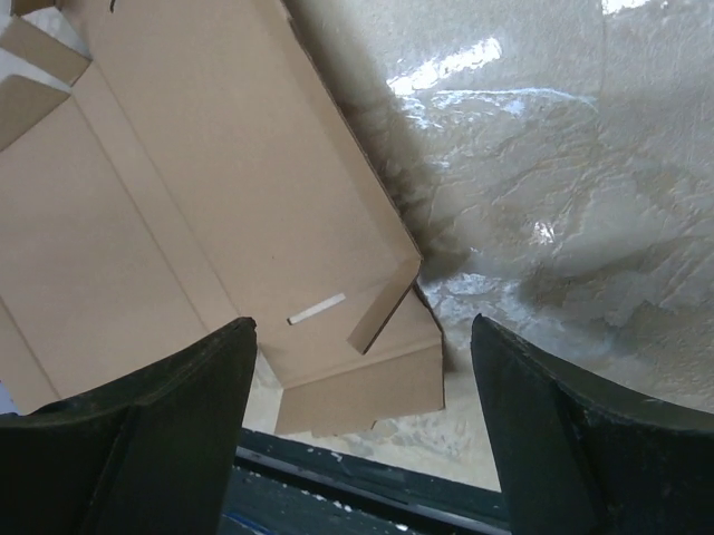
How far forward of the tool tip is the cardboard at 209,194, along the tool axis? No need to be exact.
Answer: 0.11 meters from the fingertips.
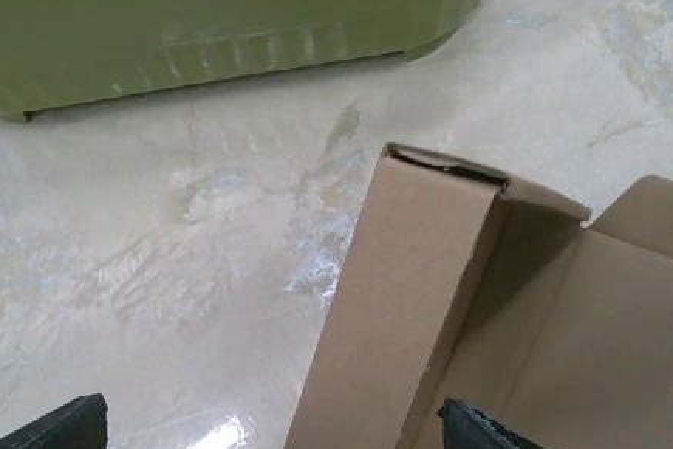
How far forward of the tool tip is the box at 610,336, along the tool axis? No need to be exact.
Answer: 0.07 meters from the fingertips.
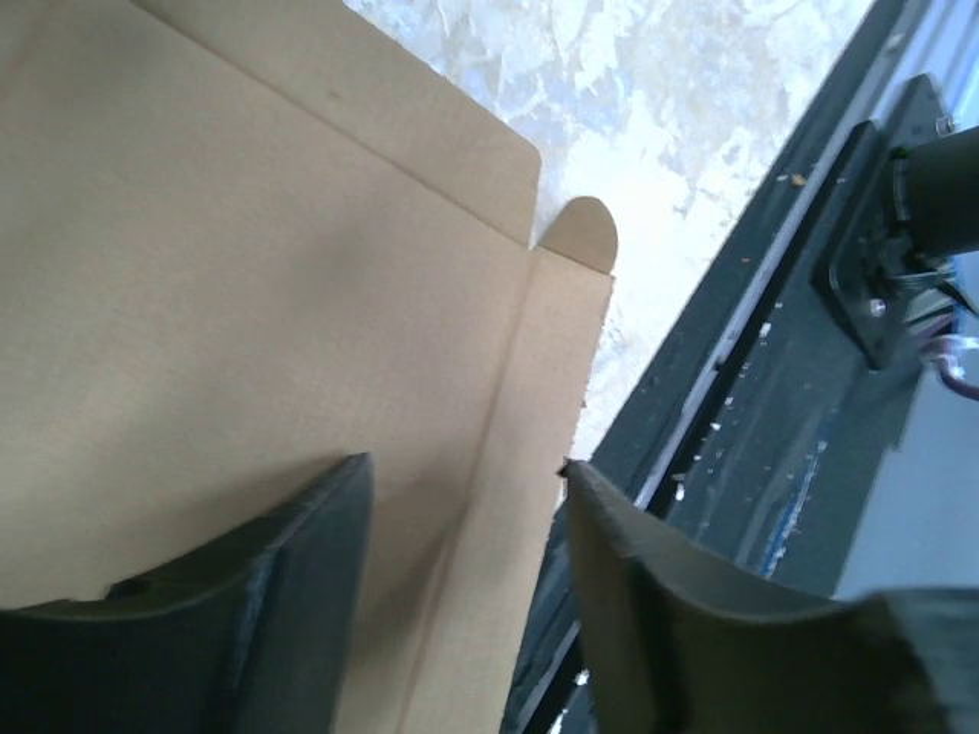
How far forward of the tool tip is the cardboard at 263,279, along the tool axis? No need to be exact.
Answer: 0.03 meters from the fingertips.
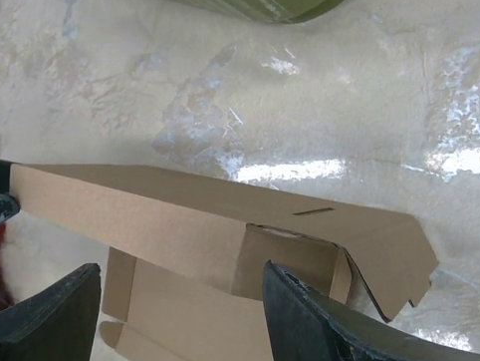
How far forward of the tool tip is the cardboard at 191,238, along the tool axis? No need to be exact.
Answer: 0.02 meters from the fingertips.
